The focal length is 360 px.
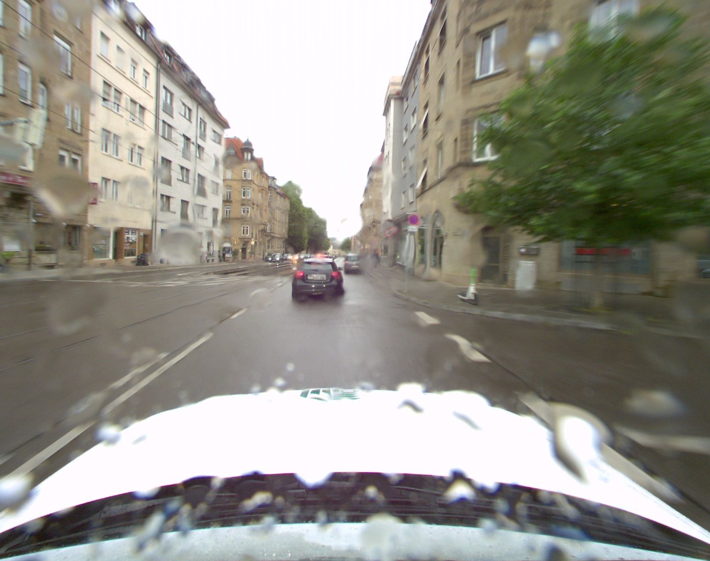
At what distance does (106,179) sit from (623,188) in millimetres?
30434

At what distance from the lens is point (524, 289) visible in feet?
48.0

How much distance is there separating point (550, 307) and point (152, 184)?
33530 mm

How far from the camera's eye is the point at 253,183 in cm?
6458

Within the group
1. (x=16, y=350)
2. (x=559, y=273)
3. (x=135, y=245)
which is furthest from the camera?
(x=135, y=245)

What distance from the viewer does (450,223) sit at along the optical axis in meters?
17.1

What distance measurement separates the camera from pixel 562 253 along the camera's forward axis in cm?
1418

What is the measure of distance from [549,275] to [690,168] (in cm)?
809

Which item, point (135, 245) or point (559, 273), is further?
point (135, 245)

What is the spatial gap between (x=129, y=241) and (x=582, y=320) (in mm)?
31933

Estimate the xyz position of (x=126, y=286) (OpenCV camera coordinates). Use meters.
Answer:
(-10.02, 0.26, 14.89)

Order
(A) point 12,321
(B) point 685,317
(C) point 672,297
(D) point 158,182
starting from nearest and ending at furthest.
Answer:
1. (A) point 12,321
2. (B) point 685,317
3. (C) point 672,297
4. (D) point 158,182

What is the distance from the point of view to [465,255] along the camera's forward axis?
16.7 m

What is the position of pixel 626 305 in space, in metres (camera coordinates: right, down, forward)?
(7.38, 0.63, 10.71)

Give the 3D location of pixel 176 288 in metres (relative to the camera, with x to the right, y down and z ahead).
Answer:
(-7.58, 0.32, 14.56)

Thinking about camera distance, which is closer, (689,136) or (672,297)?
(689,136)

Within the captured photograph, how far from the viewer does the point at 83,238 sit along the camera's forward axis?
23273 millimetres

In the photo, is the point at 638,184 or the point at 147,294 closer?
the point at 638,184

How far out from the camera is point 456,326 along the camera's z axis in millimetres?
7865

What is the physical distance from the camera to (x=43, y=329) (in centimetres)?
648

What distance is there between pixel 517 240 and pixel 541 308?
5.99 m

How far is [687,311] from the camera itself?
32.0 ft

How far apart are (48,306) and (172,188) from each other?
29.5 metres
